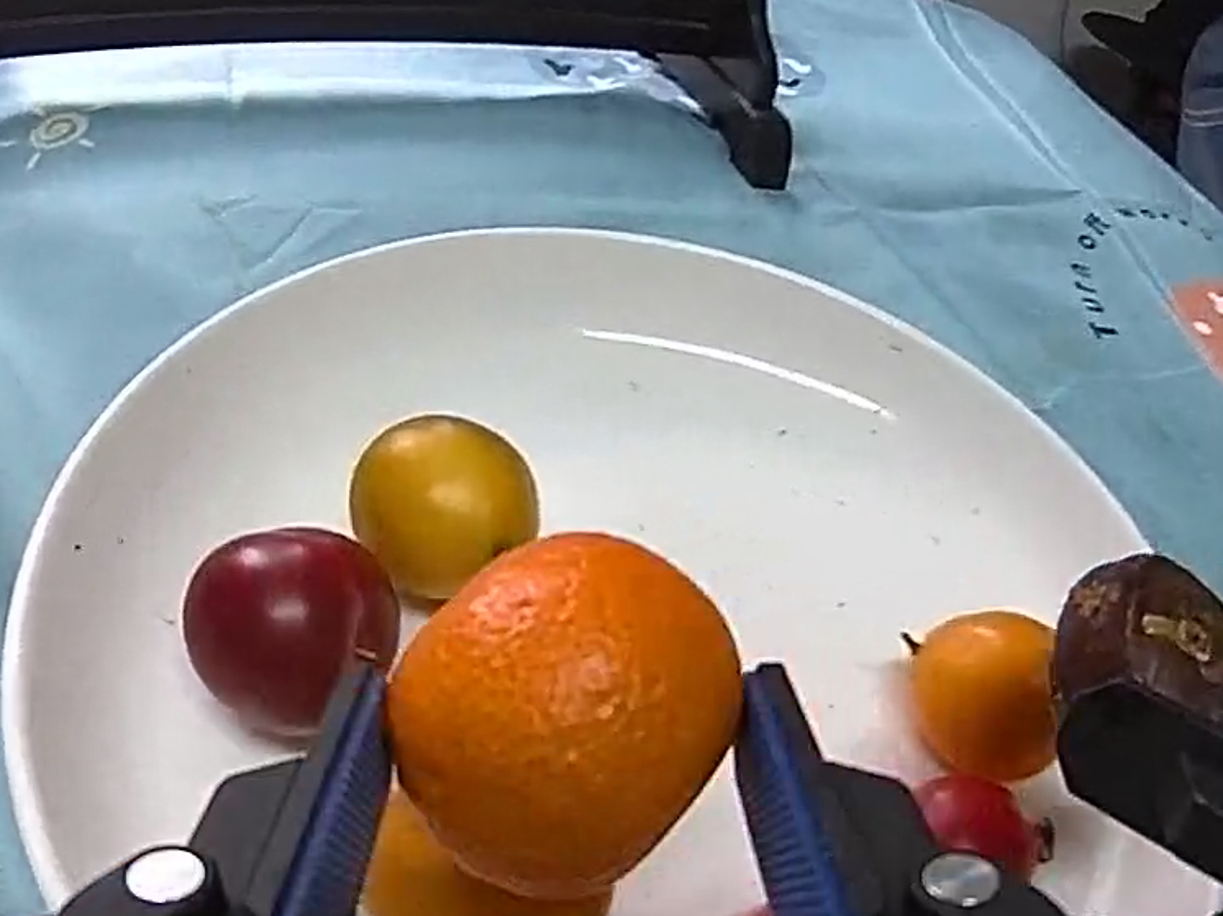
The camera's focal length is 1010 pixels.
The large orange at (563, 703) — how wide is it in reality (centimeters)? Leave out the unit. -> 4.3
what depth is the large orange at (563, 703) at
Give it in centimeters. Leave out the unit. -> 10.4
